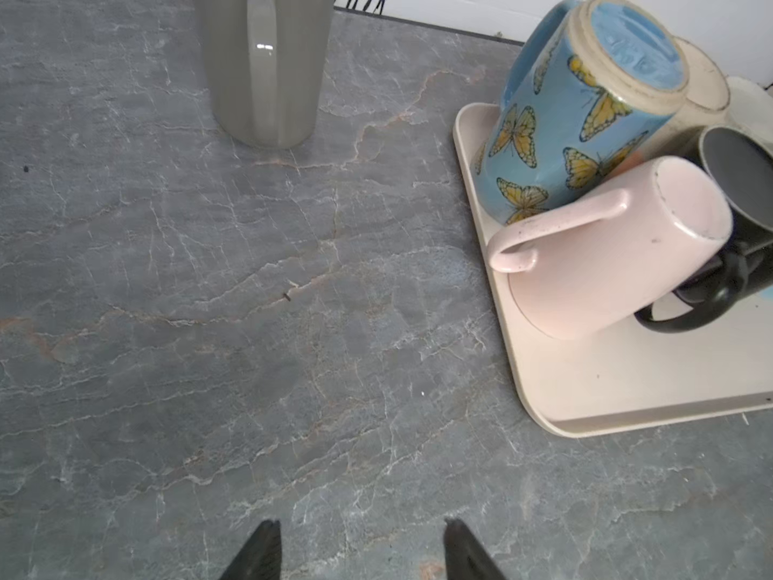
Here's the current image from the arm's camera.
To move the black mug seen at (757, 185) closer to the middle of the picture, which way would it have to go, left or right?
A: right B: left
B: left
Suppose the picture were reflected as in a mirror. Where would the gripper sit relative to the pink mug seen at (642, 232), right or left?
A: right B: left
A: right
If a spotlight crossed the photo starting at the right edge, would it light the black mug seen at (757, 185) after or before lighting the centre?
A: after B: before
B: before
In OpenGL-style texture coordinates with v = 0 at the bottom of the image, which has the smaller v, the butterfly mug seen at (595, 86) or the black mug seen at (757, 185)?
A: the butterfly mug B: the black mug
B: the black mug
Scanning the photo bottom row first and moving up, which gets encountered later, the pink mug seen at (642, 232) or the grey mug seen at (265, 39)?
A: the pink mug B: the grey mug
B: the grey mug
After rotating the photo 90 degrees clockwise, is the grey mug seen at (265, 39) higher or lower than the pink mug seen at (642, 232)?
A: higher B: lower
A: higher
